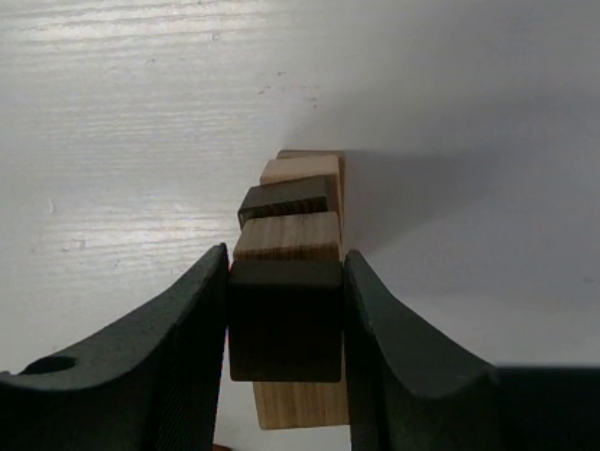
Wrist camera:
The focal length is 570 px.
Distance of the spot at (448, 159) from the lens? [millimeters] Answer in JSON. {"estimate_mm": 250}
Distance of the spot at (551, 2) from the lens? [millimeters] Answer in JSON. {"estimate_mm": 225}
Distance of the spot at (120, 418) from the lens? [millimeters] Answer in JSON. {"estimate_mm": 65}
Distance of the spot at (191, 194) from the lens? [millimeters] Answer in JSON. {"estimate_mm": 264}
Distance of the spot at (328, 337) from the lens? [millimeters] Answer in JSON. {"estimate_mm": 142}
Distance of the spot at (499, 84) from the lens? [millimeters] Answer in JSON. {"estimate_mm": 237}
